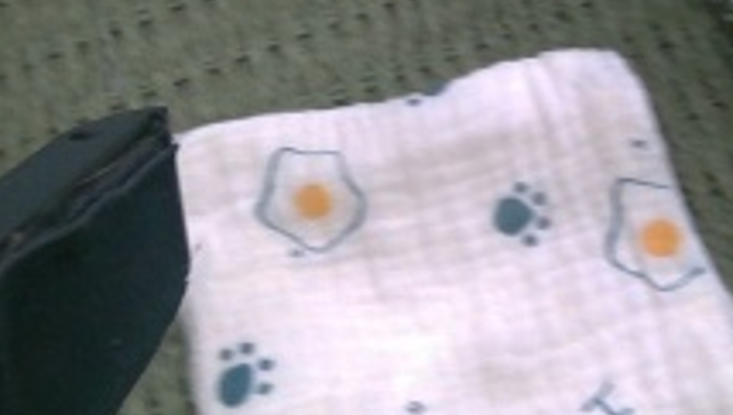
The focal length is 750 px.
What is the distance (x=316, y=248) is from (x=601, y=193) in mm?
76

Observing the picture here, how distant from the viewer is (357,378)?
7.21 inches

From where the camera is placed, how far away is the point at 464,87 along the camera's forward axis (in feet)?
0.65

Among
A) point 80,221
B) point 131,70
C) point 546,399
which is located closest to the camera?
point 80,221

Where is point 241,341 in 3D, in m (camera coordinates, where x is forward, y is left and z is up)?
(0.191, 0.030, -0.033)

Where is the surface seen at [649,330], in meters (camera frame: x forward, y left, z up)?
(0.180, -0.070, -0.031)

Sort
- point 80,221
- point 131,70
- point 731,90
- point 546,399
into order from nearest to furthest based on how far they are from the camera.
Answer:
point 80,221 < point 546,399 < point 731,90 < point 131,70

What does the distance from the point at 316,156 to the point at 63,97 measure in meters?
0.10

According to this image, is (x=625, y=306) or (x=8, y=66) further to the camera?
(x=8, y=66)

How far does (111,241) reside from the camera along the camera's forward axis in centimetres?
8.5

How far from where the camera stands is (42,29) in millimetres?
264

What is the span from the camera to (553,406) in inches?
7.07

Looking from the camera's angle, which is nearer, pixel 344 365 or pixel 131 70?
pixel 344 365

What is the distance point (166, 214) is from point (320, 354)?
3.85 inches

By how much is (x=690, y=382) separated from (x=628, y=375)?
0.01m

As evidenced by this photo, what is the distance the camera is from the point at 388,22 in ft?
0.81

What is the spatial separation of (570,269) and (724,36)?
0.337ft

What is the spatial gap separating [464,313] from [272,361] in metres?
0.05

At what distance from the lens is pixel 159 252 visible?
0.09m

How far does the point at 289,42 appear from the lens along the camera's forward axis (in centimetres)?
25.0

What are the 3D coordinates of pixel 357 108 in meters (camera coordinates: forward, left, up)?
(0.205, 0.002, 0.027)

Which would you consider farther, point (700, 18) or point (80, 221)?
point (700, 18)

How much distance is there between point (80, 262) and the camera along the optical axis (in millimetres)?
80
